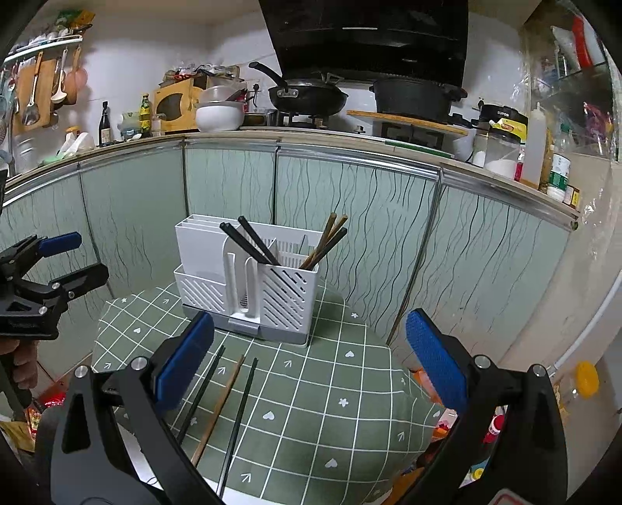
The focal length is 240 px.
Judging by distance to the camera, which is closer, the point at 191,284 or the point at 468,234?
the point at 191,284

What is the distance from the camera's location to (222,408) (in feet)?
0.866

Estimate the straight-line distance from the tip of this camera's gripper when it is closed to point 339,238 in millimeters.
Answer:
143

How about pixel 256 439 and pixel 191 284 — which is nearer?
pixel 256 439

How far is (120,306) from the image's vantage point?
15.27 inches

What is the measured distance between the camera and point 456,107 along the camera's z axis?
2.577ft

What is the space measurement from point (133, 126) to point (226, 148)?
77.0 cm

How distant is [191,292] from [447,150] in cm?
107.9

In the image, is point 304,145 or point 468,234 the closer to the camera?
point 468,234

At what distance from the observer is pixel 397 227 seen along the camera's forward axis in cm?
58.0

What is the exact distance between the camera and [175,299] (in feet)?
1.472

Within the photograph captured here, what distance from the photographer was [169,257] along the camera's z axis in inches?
35.76

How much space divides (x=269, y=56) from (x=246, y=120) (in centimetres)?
63.1

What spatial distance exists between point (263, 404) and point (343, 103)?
985mm

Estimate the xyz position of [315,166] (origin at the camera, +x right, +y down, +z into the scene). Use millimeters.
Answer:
(18, -220, 617)

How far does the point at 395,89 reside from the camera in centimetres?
62.0

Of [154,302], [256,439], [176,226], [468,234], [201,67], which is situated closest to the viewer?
[256,439]

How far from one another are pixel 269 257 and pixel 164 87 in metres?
1.361

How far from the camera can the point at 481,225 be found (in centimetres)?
46.3

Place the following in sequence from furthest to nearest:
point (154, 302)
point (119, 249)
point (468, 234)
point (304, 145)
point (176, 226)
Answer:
point (119, 249), point (304, 145), point (468, 234), point (154, 302), point (176, 226)

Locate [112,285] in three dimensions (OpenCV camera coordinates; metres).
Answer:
(-0.724, 0.138, 0.655)

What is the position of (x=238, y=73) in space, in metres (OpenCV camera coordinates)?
(-0.432, -1.085, 1.146)

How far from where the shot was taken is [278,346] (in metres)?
0.383

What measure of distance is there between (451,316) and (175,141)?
3.696 ft

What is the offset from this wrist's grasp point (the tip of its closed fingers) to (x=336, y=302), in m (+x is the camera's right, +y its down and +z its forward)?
(0.059, 0.080, 0.372)

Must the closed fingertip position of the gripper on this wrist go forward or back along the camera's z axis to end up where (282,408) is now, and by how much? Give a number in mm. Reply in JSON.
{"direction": "forward", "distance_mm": 151}

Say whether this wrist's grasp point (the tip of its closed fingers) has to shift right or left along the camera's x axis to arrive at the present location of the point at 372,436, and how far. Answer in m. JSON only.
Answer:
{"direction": "right", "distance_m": 0.086}
